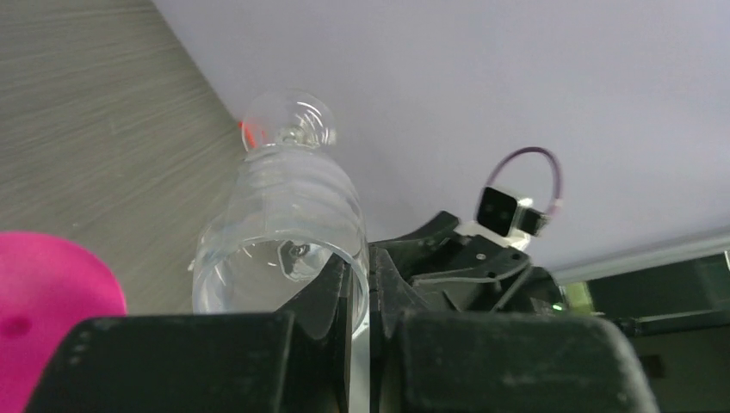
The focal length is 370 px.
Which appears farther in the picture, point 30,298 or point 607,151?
point 607,151

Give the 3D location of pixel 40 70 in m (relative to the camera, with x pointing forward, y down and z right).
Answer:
(0.498, -0.186, -0.440)

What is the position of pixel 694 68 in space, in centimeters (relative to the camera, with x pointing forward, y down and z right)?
(54.2, -20.5, 48.5)

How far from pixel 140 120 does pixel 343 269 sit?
0.620m

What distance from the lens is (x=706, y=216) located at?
640 mm

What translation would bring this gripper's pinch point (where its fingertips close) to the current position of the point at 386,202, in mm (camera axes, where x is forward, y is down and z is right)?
(665, -29, 52)

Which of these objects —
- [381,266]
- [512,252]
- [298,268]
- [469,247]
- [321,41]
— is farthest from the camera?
[321,41]

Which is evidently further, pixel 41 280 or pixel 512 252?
pixel 512 252

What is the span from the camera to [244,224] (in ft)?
0.423

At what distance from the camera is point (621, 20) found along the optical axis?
53.7 centimetres

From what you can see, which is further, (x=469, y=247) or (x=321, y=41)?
(x=321, y=41)

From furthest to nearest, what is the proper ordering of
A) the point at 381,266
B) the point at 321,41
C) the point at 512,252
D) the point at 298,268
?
1. the point at 321,41
2. the point at 512,252
3. the point at 298,268
4. the point at 381,266

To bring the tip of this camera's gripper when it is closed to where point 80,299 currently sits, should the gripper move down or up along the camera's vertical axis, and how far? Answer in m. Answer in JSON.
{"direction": "down", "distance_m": 0.023}

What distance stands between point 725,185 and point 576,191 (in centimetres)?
21.8

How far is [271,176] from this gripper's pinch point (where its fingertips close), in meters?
0.047

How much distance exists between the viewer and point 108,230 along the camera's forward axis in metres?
0.503

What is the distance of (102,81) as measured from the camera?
1.849 feet

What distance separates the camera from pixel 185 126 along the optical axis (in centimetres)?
66.5

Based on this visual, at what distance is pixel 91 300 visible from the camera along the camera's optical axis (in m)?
0.167

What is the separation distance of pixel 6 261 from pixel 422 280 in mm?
218

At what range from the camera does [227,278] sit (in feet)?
0.444

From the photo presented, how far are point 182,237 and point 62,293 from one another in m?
0.457

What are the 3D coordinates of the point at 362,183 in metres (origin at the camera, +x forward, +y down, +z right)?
(0.806, -0.051, -0.004)

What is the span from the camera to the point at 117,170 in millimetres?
540

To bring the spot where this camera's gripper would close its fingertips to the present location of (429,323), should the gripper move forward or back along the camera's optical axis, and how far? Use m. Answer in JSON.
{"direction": "back", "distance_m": 0.112}

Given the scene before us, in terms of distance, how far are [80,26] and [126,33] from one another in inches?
2.77

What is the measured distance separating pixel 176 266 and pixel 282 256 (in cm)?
49.4
